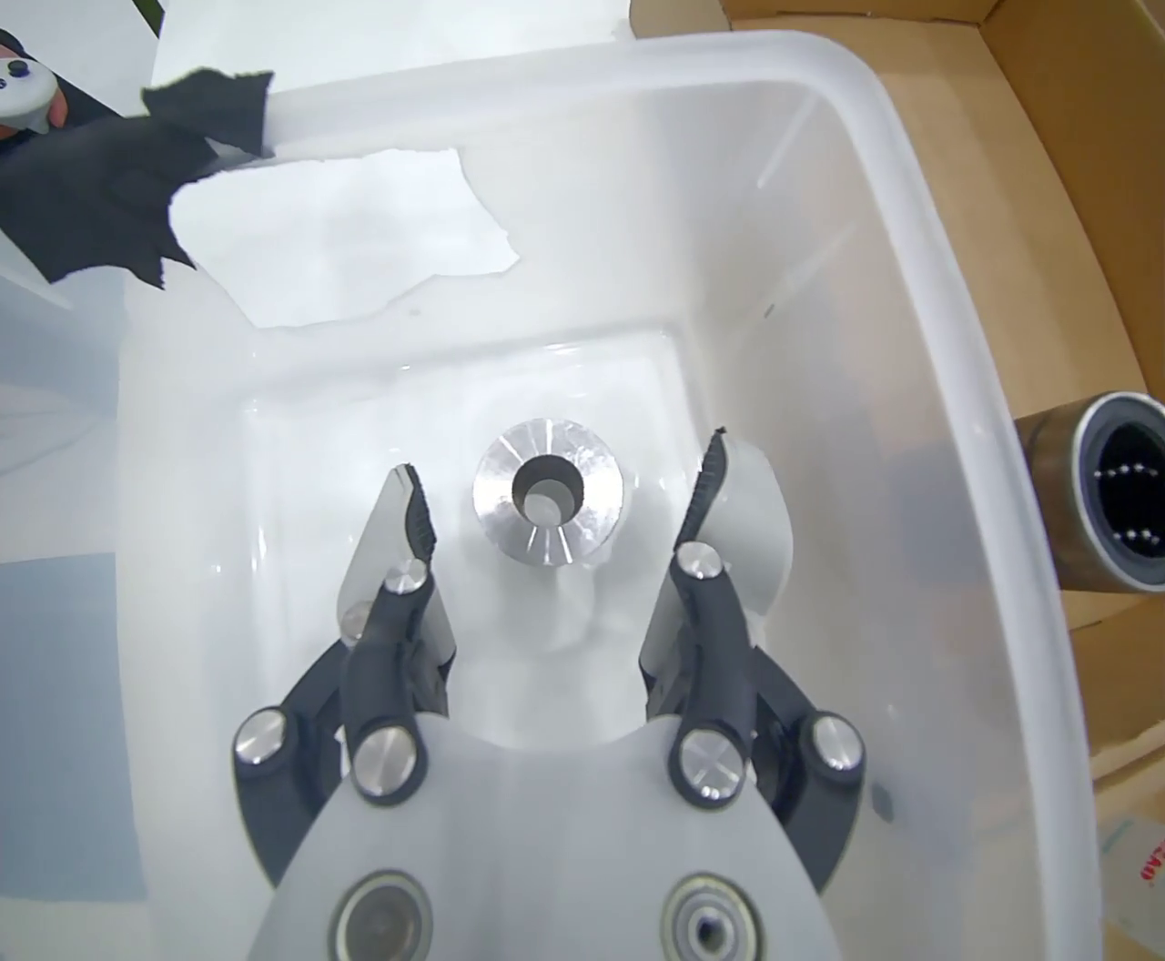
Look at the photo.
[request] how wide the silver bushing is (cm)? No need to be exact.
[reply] Somewhere near 4 cm.
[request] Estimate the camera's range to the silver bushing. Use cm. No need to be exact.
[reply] Its depth is about 12 cm.
